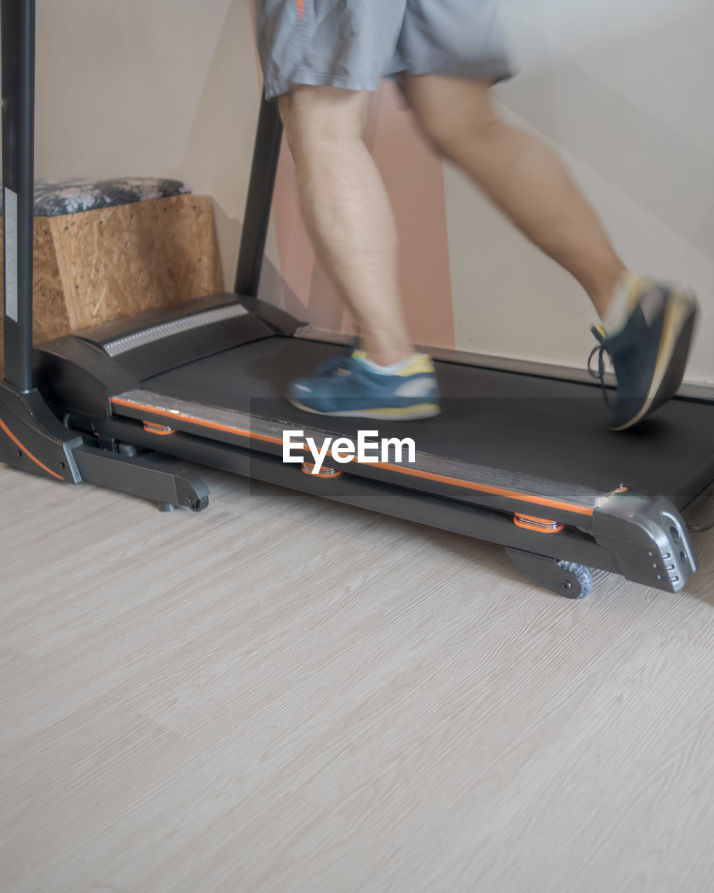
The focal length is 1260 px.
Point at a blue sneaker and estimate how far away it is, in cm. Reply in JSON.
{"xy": [369, 389], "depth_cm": 227.8}
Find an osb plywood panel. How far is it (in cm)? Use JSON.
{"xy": [136, 258], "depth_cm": 294.4}
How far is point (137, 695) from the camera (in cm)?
184.5
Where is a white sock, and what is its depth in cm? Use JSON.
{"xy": [618, 306], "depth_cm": 210.7}
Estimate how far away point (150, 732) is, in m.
1.780
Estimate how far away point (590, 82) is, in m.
2.537
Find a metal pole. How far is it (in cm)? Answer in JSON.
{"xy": [260, 199], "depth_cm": 298.0}
